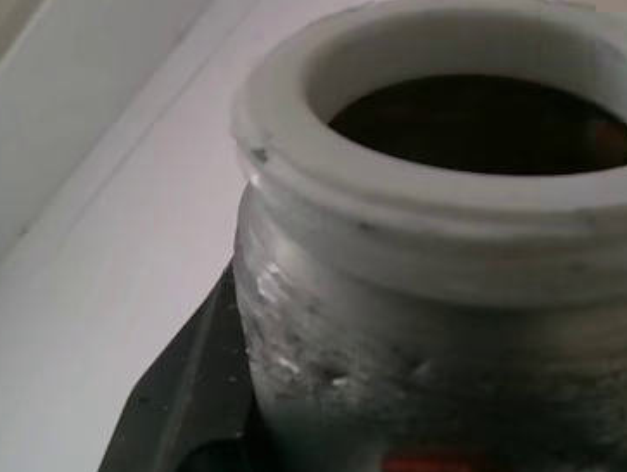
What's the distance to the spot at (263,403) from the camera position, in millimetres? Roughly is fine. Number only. 63
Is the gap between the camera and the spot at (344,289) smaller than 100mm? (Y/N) Y.
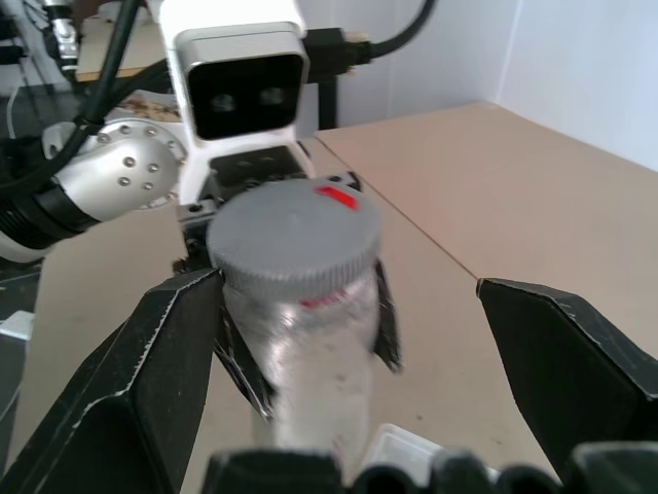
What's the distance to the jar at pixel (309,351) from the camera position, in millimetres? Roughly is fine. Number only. 113
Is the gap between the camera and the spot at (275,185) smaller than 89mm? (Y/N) N.
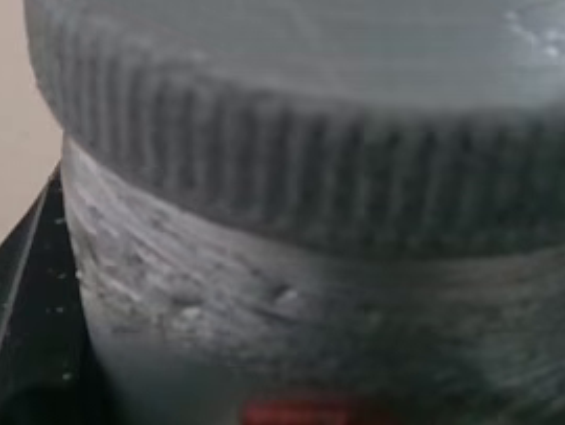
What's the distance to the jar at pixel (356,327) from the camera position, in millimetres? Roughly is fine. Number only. 57
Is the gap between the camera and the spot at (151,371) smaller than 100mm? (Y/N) Y.
